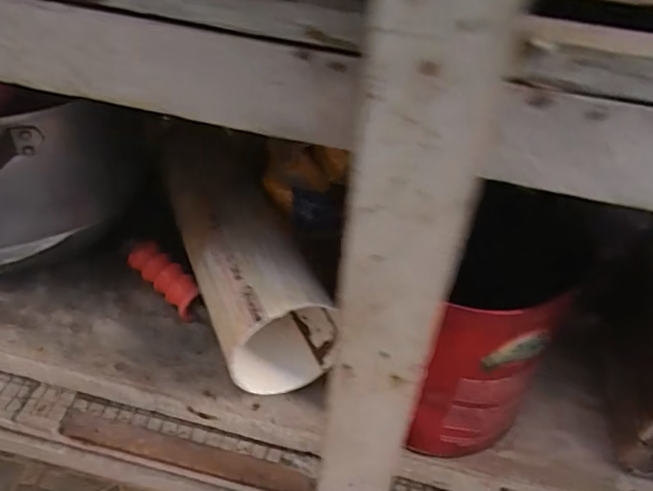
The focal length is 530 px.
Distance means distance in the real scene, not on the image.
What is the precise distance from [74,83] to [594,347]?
0.464m

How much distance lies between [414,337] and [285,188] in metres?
0.234

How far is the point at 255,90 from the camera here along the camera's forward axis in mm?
209

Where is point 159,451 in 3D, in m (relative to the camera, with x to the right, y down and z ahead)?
(-0.134, 0.165, 0.425)

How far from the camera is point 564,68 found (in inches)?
7.00

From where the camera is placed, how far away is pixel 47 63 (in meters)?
0.224

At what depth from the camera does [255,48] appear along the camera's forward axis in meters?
0.199

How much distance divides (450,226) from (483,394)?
0.189 meters

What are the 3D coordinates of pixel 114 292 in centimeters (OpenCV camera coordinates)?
(-19.5, 4.3, 48.8)

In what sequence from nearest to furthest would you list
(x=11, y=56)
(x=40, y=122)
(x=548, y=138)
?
(x=548, y=138), (x=11, y=56), (x=40, y=122)

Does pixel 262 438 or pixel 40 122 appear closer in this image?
pixel 40 122

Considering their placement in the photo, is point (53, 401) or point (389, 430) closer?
point (389, 430)

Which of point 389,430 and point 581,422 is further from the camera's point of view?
point 581,422

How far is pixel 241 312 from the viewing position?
0.357m

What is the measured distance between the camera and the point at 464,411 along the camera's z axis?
0.363 metres

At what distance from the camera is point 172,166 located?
452 mm

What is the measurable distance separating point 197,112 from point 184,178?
24.9 cm

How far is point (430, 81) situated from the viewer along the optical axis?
169 mm

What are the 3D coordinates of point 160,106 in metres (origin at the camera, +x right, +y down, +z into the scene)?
(-0.071, -0.059, 0.225)

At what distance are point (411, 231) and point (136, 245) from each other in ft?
1.209

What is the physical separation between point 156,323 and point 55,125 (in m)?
0.185

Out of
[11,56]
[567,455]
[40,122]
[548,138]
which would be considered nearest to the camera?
[548,138]

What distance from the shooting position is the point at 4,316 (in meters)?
0.463
